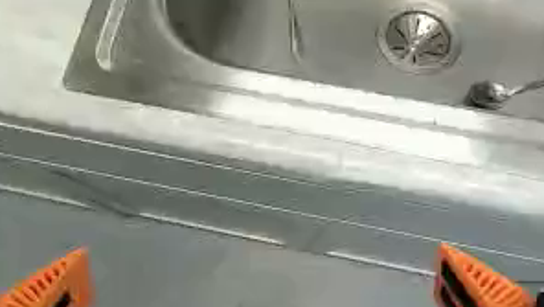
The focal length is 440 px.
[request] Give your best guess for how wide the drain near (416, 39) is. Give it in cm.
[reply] 10.1 centimetres.
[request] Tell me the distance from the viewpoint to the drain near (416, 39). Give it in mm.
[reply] 591 millimetres.
